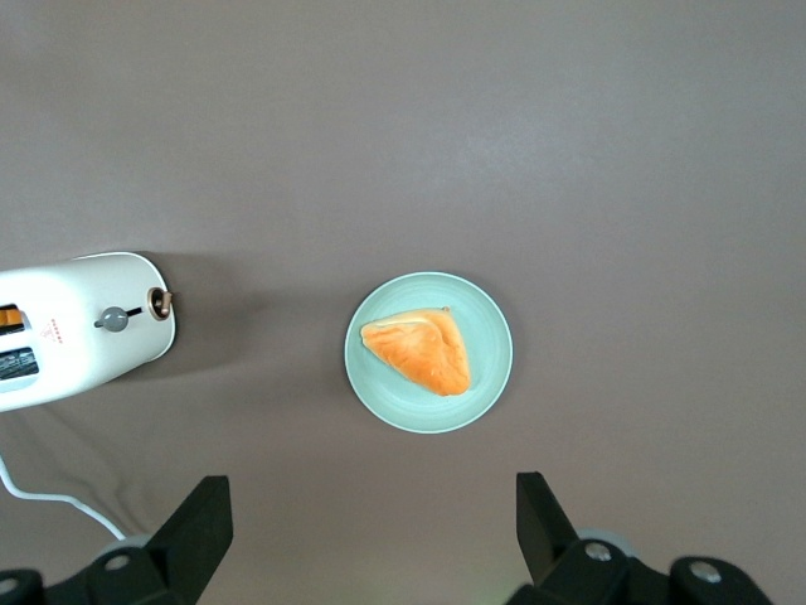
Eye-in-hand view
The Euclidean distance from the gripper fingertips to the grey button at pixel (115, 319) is 401 mm.
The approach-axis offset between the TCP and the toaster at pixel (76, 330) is 285 mm.
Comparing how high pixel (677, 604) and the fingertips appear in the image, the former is lower.
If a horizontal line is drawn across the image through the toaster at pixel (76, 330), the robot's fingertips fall below it.
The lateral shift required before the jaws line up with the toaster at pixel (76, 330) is 296 mm to the left.
